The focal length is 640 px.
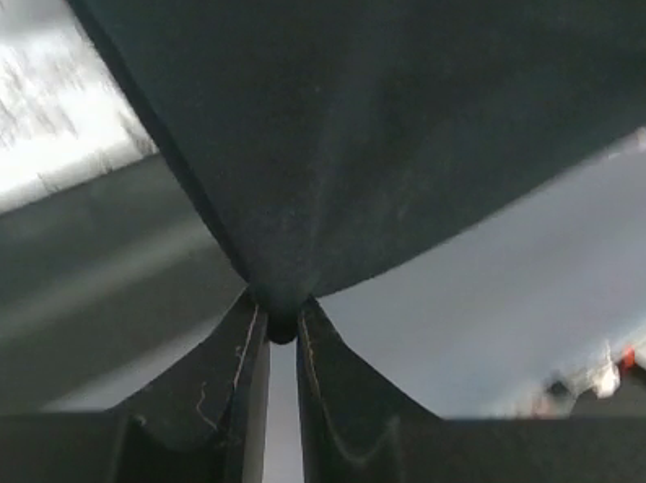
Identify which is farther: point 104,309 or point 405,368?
point 405,368

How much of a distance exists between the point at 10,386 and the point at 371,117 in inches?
8.26

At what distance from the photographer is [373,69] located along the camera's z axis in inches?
9.53

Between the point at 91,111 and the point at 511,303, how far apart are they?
0.39 meters

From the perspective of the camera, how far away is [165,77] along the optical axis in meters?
0.21

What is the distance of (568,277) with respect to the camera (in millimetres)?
546

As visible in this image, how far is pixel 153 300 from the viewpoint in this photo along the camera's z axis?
0.32 m

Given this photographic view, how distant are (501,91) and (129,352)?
0.22 m

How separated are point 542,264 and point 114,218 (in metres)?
0.37

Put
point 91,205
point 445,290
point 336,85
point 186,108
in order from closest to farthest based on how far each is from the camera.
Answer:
point 186,108, point 336,85, point 91,205, point 445,290

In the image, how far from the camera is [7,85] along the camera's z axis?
0.21 meters

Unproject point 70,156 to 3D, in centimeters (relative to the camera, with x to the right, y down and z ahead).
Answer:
(-9.9, -3.3, 24.5)

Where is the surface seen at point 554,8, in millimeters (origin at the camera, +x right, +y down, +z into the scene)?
(90, -91, 252)

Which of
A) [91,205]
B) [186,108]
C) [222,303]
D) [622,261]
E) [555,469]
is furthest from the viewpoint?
[622,261]

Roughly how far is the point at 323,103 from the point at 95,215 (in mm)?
110

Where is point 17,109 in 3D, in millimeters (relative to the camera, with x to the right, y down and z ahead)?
(-110, -47, 221)

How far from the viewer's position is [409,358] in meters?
0.50

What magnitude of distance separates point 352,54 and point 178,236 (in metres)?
0.12

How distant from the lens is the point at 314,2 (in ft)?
0.73

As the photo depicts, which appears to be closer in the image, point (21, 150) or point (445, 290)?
point (21, 150)

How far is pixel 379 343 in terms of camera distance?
479mm

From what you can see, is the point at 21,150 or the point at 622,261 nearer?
the point at 21,150

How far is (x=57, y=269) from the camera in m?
0.27
